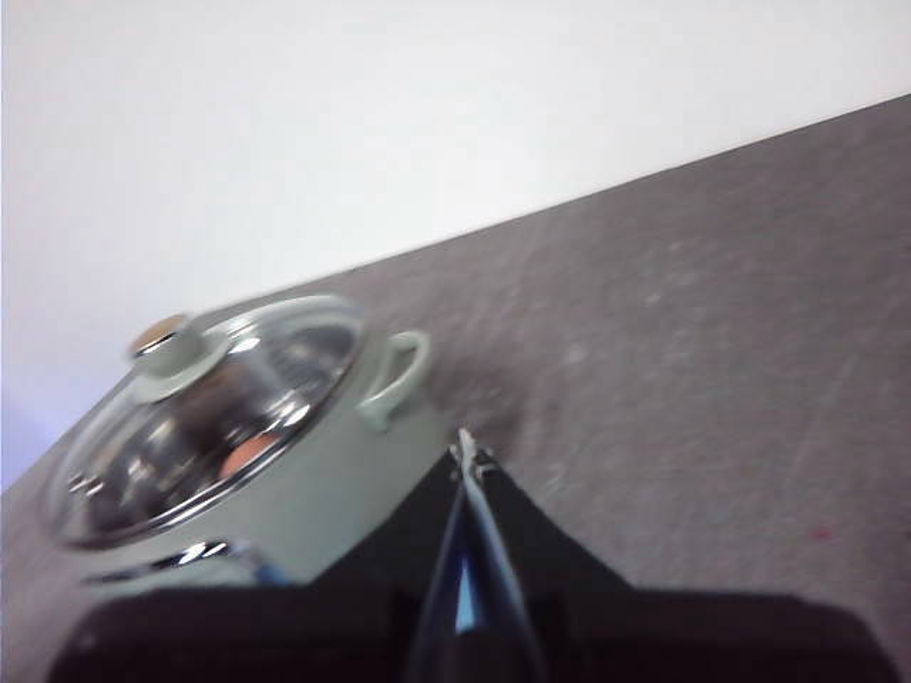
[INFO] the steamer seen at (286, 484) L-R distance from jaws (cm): 9 to the left
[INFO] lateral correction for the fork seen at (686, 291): Not in this picture.
